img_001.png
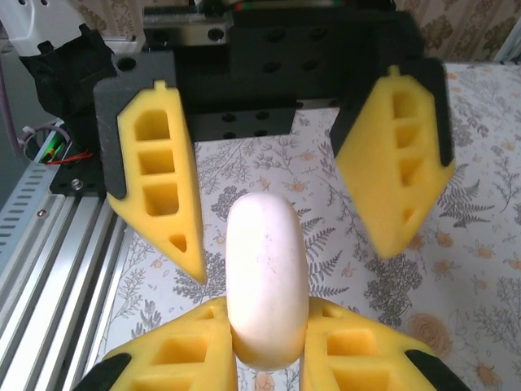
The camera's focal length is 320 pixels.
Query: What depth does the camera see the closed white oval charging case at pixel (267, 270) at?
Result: 7.3 cm
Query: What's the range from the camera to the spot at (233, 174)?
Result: 42.2 cm
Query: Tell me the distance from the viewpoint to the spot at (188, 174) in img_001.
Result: 10.0 cm
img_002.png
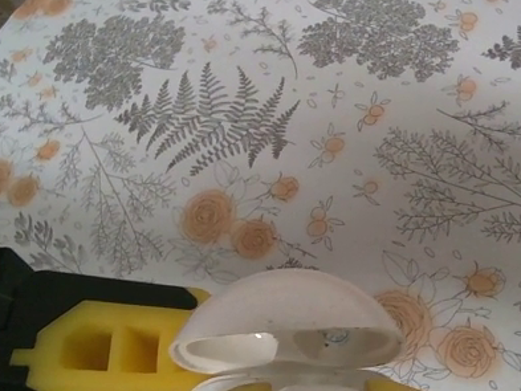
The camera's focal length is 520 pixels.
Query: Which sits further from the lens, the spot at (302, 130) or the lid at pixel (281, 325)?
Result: The spot at (302, 130)
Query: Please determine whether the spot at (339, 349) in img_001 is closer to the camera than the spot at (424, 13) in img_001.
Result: Yes
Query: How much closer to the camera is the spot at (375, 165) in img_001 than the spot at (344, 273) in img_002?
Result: 18.4 cm
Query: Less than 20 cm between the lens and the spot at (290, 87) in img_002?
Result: No
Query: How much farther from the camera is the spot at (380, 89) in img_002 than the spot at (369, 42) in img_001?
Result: 23.2 cm
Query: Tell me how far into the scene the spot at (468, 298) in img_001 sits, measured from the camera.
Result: 32.4 cm
